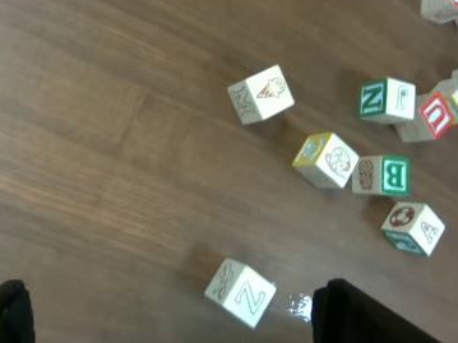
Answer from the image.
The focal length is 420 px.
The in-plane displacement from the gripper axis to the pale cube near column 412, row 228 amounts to 7.1 inches right and 4.7 inches down.
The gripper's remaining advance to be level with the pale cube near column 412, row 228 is 7.6 inches.
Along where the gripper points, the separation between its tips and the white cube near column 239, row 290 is 5.1 inches.
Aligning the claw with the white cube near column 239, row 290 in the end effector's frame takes 1.5 inches right and 4.8 inches down.
